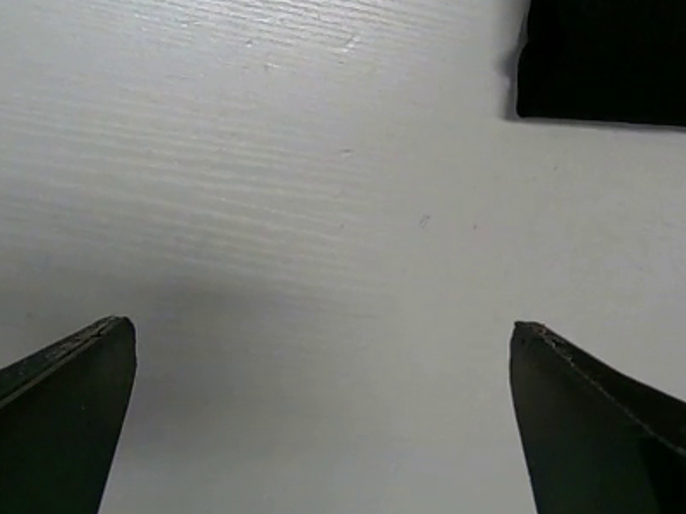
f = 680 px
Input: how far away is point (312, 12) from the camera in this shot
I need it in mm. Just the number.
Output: 269
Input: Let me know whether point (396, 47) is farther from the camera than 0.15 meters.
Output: Yep
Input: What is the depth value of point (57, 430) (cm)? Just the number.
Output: 11.1
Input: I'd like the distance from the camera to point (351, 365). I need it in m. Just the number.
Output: 0.315
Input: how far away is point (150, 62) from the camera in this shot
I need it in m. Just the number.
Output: 0.258
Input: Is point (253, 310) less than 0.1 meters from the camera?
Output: Nope
